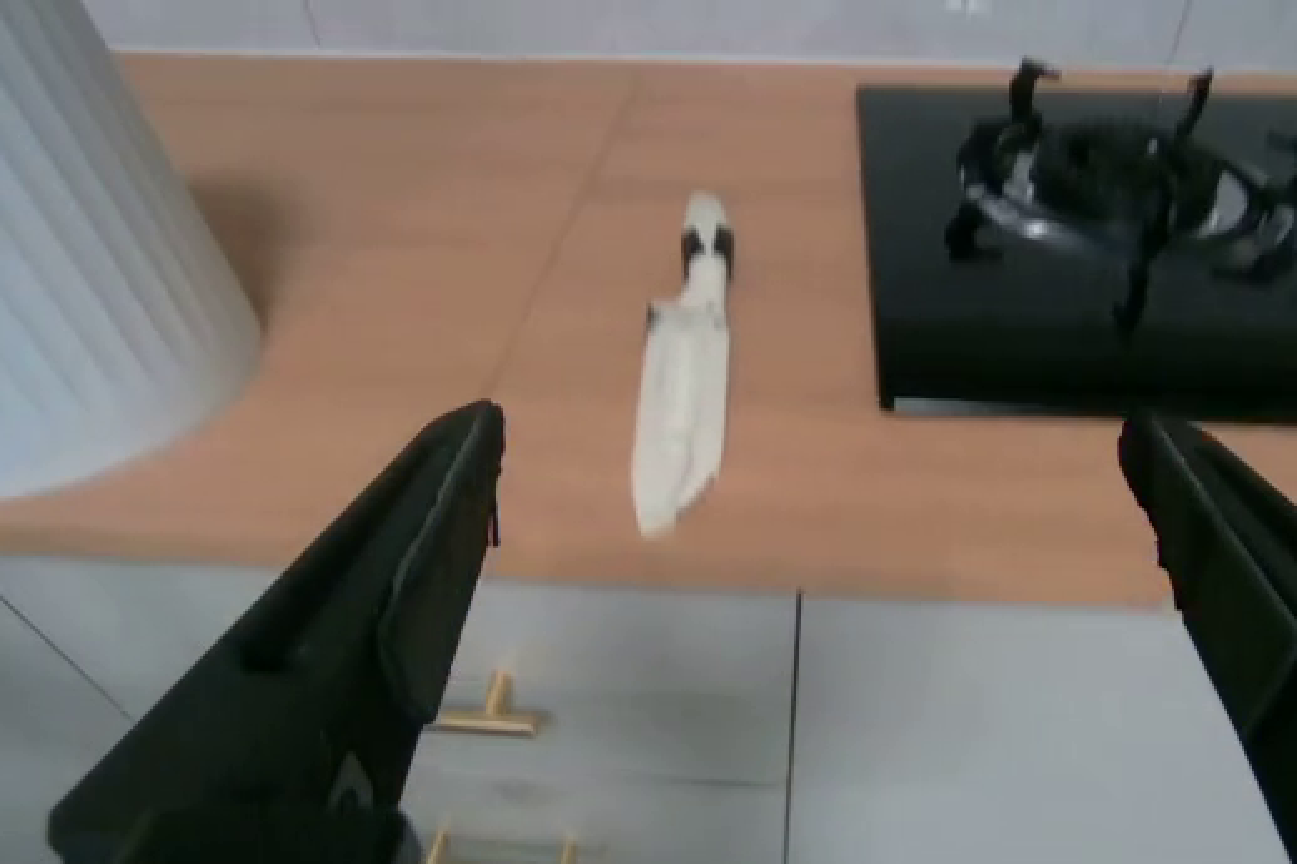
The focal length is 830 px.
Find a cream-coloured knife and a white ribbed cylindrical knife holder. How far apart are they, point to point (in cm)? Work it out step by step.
Cream-coloured knife: pixel (679, 429), depth: about 35.4 cm
White ribbed cylindrical knife holder: pixel (106, 316), depth: about 34.5 cm
Gap in the image plane: about 24.5 cm
Depth gap = 35.4 - 34.5 = 0.9 cm
Total distance = sqrt(gap in the image plane^2 + depth gap^2) = sqrt(24.5^2 + 0.9^2) = 24.5 cm
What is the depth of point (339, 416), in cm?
37.0
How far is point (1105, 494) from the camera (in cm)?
35.7
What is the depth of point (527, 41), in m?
0.746
